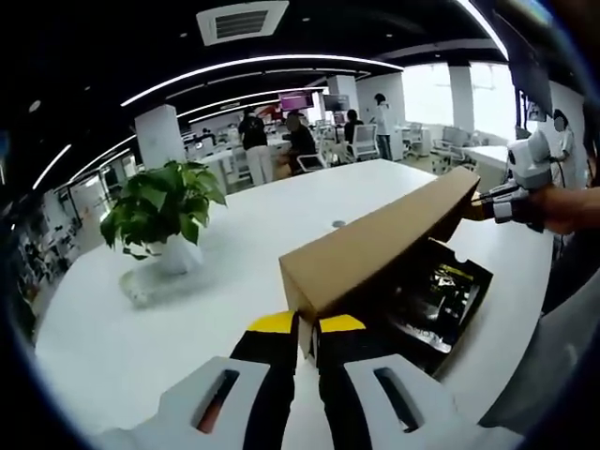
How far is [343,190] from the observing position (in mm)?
811

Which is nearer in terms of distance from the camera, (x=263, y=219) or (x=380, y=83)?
(x=263, y=219)

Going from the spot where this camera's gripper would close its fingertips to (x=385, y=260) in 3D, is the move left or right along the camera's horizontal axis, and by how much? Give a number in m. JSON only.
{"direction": "right", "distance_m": 0.047}

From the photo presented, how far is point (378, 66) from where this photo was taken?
4.317 m

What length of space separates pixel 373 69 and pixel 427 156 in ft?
11.403

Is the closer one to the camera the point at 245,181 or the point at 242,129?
the point at 242,129

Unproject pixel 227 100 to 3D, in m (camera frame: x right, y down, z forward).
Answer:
(-2.457, -3.766, 4.875)

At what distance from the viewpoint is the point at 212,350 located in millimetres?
272

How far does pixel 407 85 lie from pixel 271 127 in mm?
4338

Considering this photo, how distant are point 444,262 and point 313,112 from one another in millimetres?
6220

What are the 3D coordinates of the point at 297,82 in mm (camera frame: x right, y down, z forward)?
(-341, -4858, 5603)

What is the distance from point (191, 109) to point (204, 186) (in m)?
6.148

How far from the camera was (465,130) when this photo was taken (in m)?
2.921

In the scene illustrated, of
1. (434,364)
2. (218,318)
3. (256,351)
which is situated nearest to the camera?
(256,351)

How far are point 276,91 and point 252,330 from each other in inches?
272.74

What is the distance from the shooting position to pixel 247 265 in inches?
18.68

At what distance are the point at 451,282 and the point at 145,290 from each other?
2.397 feet

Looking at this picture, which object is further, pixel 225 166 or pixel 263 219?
pixel 225 166

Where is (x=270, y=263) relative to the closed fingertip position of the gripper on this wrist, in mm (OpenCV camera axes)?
(-88, 48, 349)

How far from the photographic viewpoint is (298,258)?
0.360ft

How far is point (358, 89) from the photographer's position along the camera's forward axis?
586.0 cm

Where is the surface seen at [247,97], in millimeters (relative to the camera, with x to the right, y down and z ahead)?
(-1946, -4043, 5247)

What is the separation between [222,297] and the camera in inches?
15.26

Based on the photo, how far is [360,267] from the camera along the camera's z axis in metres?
0.103

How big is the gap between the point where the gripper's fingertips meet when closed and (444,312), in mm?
229

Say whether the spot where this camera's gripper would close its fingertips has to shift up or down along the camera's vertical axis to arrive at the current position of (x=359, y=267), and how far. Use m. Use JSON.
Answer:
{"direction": "up", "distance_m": 0.027}

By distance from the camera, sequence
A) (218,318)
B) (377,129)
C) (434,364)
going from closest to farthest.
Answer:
(434,364) < (218,318) < (377,129)
